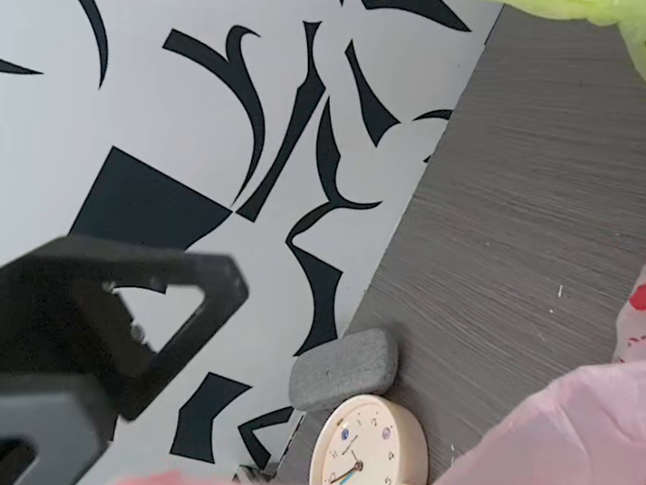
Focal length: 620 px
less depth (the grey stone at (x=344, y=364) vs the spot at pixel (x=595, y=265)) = The spot at pixel (x=595, y=265)
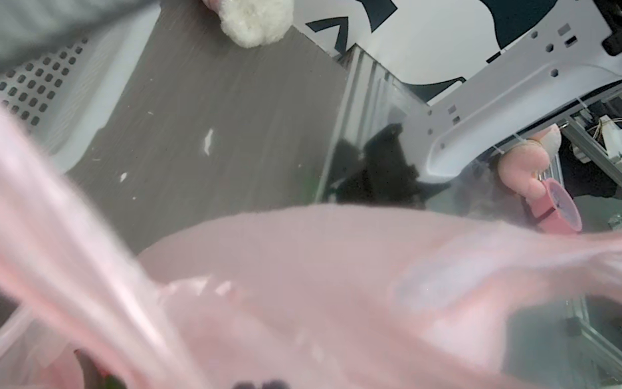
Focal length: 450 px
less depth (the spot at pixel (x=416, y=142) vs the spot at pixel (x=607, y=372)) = The spot at pixel (x=416, y=142)
